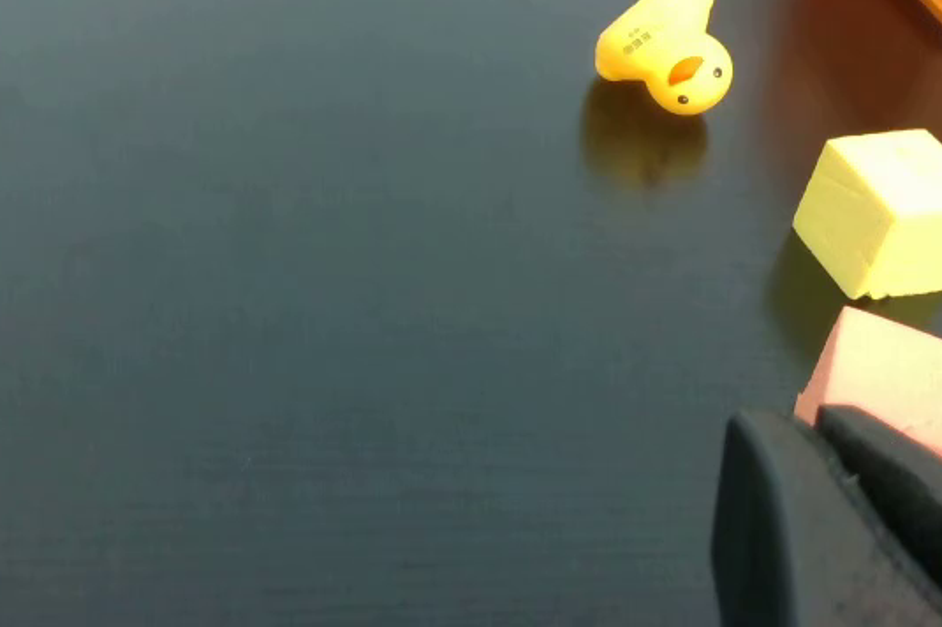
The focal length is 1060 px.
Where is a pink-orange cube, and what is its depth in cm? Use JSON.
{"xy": [888, 379], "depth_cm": 25.3}
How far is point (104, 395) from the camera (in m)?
0.28
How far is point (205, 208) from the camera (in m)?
0.34
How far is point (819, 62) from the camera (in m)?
0.44
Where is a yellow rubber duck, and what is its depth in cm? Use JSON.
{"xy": [664, 46], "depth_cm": 38.0}
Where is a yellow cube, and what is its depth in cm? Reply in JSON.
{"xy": [884, 212], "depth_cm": 30.7}
